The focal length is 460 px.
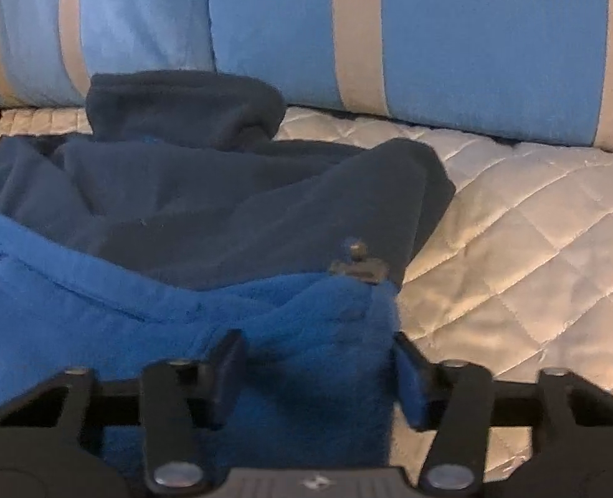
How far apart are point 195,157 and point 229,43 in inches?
6.20

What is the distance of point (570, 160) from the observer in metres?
0.296

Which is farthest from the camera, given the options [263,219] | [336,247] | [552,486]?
[263,219]

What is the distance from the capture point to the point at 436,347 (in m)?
0.250

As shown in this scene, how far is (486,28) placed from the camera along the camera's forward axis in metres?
0.298

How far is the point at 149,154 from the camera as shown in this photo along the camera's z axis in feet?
1.174

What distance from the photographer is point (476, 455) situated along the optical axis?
61mm

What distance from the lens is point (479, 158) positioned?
32.9 cm

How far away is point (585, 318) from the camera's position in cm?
22.1

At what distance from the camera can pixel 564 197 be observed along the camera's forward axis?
27.4 cm

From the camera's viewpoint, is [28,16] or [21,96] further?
[21,96]

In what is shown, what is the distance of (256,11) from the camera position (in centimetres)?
38.8

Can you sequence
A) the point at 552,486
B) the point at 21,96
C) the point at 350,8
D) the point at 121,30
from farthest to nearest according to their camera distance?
1. the point at 21,96
2. the point at 121,30
3. the point at 350,8
4. the point at 552,486

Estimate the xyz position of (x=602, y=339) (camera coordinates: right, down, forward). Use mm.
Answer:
(158, 50, 209)

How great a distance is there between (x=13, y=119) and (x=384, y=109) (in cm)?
57.4

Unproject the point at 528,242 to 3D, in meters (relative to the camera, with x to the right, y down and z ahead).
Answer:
(0.138, -0.003, 0.267)

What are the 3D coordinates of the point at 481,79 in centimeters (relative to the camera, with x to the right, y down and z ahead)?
(13.4, -12.9, 32.3)

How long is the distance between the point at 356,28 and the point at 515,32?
0.424 ft

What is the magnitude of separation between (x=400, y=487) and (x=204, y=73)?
37.9 cm

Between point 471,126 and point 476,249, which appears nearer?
point 476,249

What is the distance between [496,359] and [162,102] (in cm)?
32.5

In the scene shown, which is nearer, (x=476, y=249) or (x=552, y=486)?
(x=552, y=486)

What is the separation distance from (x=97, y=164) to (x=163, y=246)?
17.1 cm
